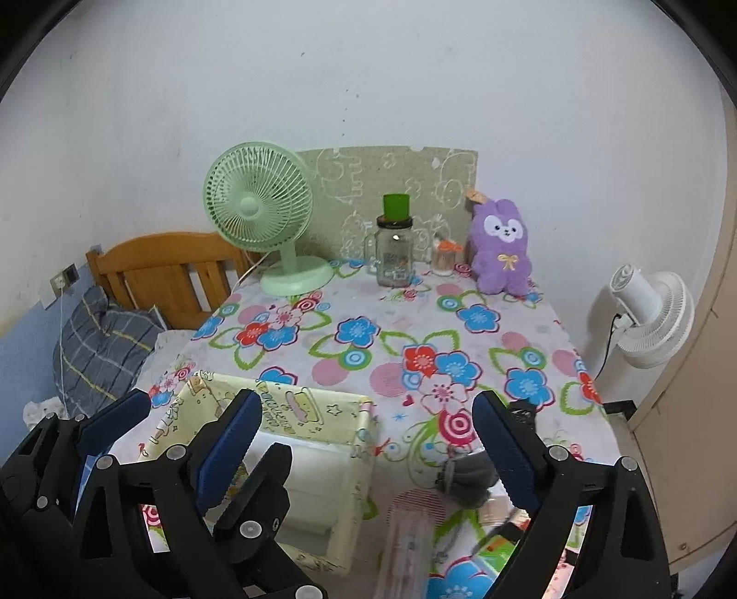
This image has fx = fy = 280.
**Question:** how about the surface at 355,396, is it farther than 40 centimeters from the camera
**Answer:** Nope.

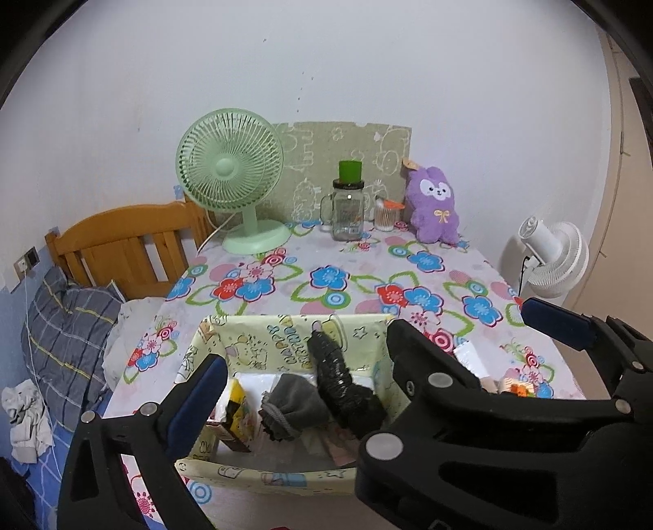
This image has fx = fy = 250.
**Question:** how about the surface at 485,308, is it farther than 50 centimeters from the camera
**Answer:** Nope.

